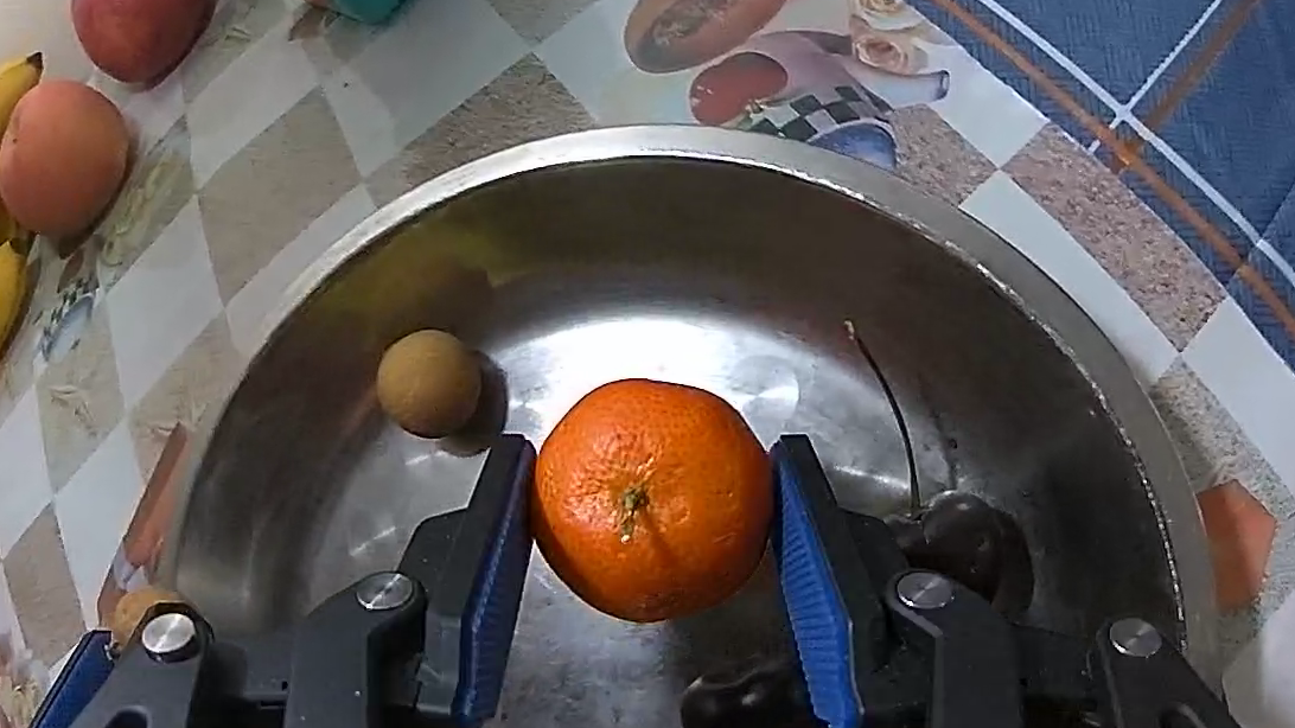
If the tangerine near [650, 521] and the small brown fruit near [426, 376] were packed into a tray keeping their left-to-right order from the photo, which end would the small brown fruit near [426, 376] go in, left or right? left
With image x growing to the right, if the target is the tangerine near [650, 521] and the gripper is at the small brown fruit near [426, 376], is the error (target x minus gripper x) negative or positive? positive
In a nearest-first ordering of the tangerine near [650, 521] and the small brown fruit near [426, 376] by distance from the camera, would placing the small brown fruit near [426, 376] second be correct or wrong? correct
